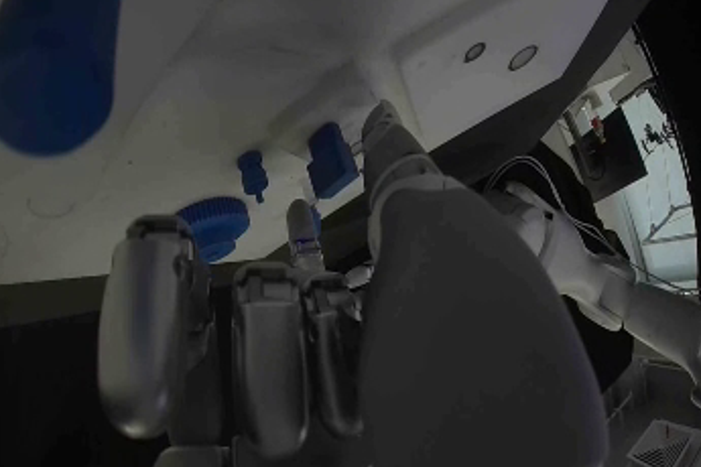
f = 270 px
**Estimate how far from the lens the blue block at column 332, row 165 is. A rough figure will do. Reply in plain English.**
Roughly 130 millimeters from the viewpoint.

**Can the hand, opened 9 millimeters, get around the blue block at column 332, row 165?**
no

